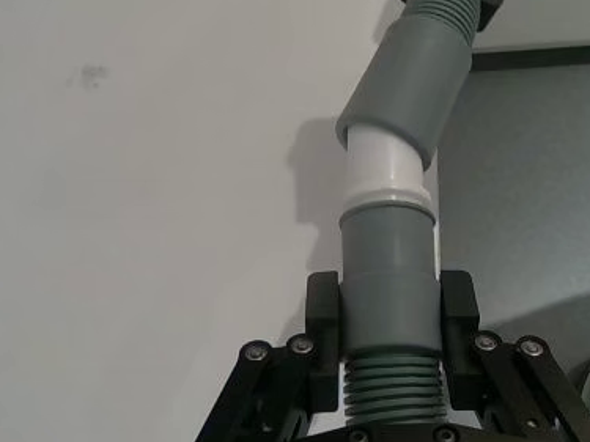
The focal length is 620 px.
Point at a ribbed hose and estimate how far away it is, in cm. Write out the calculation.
Pixel: (394, 387)
Endpoints: (345, 389), (442, 387)
Apparent span = √((442 - 345)² + (389 - 387)²) = 97 px
Physical span ≈ 2.5 cm
Depth = focal length × physical span / apparent span = 620 × 2.5 / 97 = 16.0 cm
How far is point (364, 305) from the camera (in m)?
0.17
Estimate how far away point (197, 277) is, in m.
0.27
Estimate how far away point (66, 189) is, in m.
0.29
